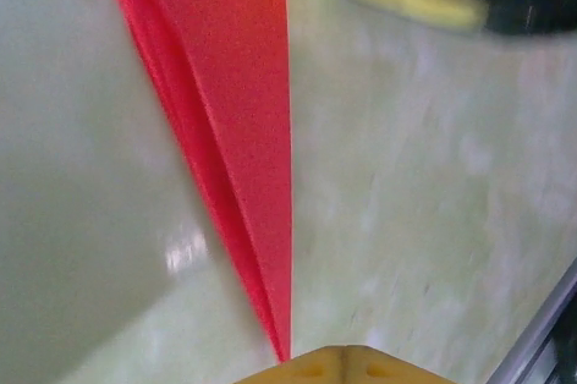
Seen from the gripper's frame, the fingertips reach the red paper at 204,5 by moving 3.2 cm left, 5.7 cm up and 4.4 cm forward.
